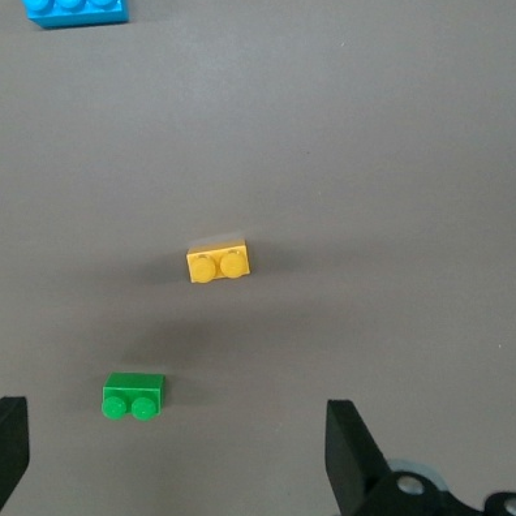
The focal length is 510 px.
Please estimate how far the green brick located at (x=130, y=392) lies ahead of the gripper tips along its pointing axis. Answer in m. 0.371 m from the fingertips.
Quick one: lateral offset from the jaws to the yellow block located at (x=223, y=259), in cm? About 2.2 cm to the right, I think.
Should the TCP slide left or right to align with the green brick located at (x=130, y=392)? For the green brick located at (x=130, y=392), it's left.
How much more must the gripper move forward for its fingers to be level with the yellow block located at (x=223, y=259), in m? Looks like 0.349 m.
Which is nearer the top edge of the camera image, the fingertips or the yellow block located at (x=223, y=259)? The yellow block located at (x=223, y=259) is nearer the top of the camera image than the fingertips.
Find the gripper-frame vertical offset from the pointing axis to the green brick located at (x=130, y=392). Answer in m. Move the gripper 0.160 m down.
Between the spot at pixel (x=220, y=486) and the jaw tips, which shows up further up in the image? The jaw tips are further up in the image.
